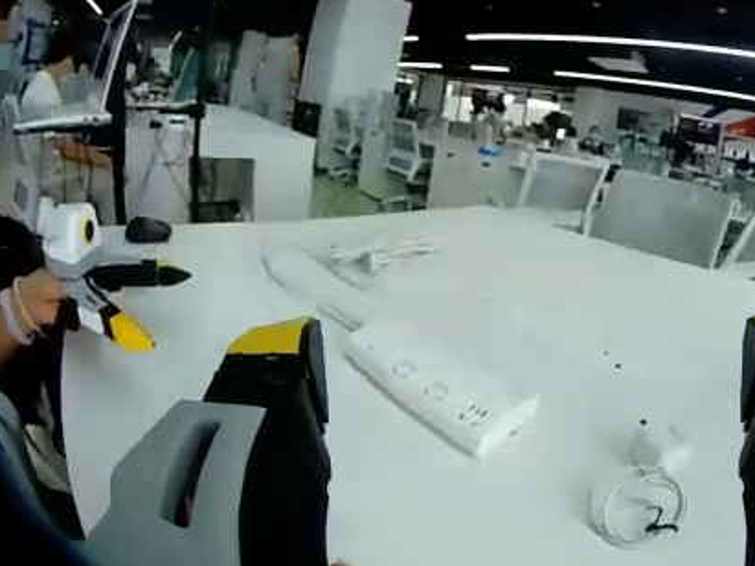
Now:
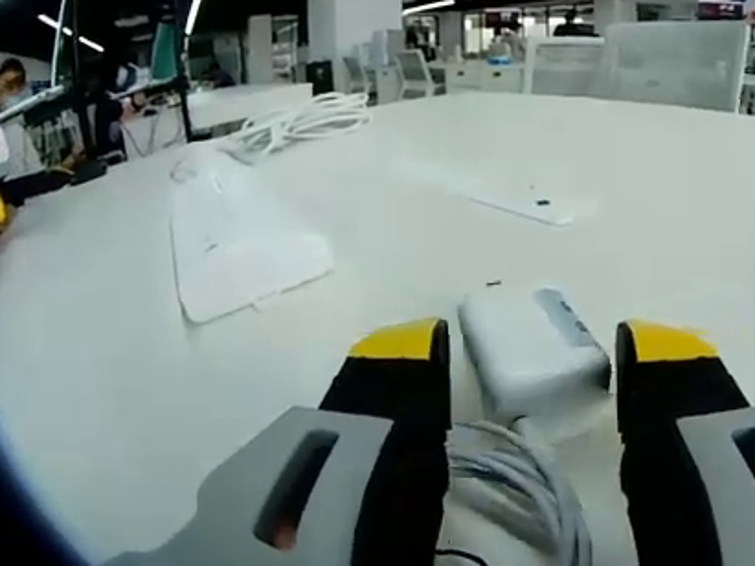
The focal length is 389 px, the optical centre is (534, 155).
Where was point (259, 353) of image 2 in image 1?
[531, 464]
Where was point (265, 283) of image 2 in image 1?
[512, 426]
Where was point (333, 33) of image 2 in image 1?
[329, 78]
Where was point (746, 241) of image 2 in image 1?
[724, 390]
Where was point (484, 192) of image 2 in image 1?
[577, 350]
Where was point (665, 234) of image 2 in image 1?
[685, 385]
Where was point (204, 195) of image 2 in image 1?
[405, 355]
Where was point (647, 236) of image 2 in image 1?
[676, 386]
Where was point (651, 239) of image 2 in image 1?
[679, 388]
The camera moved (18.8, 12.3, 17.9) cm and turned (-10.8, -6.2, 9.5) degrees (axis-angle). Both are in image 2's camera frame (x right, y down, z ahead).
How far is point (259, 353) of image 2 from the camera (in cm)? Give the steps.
In image 1: (531, 464)
Lens distortion: too large to triangulate
Estimated depth ≈ 12.2 cm
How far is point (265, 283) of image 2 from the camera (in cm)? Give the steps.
In image 1: (512, 426)
Lens distortion: too large to triangulate
Estimated depth ≈ 15.7 cm
